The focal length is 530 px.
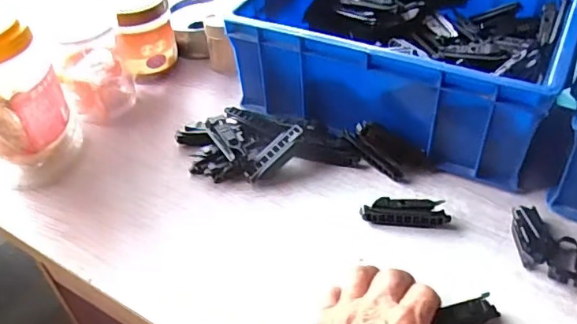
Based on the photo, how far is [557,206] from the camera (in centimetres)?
50.4

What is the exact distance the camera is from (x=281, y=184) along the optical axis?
555 mm

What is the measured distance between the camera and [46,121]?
0.54 meters

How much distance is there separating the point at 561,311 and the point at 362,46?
287 mm

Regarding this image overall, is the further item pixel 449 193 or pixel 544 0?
pixel 544 0

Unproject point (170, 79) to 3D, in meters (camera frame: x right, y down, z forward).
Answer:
(-0.158, -0.111, 0.709)

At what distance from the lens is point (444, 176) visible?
55.4 centimetres

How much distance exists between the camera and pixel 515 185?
1.731ft

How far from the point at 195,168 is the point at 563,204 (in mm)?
367

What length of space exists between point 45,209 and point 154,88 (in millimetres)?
220

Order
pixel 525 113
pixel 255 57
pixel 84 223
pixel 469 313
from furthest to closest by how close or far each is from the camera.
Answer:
pixel 255 57, pixel 84 223, pixel 525 113, pixel 469 313

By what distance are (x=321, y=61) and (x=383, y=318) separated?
275 mm

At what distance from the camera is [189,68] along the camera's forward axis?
28.44 inches

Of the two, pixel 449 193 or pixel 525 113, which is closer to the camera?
pixel 525 113

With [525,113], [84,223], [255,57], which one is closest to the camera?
[525,113]

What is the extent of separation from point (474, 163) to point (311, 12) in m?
0.33

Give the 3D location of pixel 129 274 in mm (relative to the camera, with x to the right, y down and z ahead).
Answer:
(-145, 103, 482)

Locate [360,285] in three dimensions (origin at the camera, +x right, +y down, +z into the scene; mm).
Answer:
(56, 95, 408)

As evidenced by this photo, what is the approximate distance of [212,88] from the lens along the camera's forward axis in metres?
0.70

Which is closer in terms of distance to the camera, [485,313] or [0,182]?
[485,313]

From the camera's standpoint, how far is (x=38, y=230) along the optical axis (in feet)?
1.69

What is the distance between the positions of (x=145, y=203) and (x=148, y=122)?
0.12m

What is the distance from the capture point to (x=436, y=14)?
0.67 m
